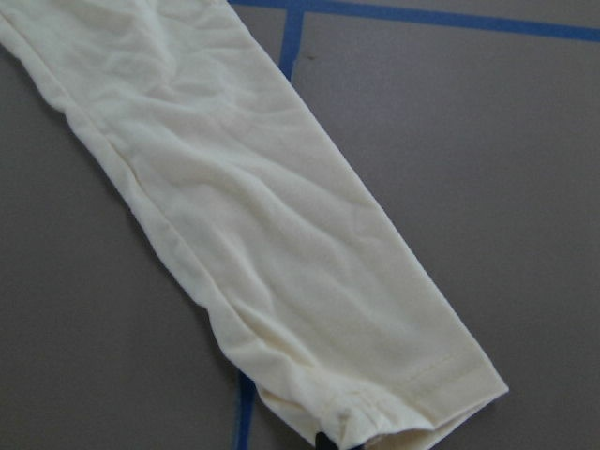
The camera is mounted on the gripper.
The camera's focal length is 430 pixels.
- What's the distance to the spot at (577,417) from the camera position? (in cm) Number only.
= 17.7
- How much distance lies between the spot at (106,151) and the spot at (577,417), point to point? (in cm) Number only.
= 23.9
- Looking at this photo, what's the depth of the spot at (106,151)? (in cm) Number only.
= 20.9
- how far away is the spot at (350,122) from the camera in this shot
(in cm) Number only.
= 22.3
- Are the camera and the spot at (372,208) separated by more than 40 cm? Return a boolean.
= False
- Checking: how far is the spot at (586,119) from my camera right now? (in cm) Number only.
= 23.0
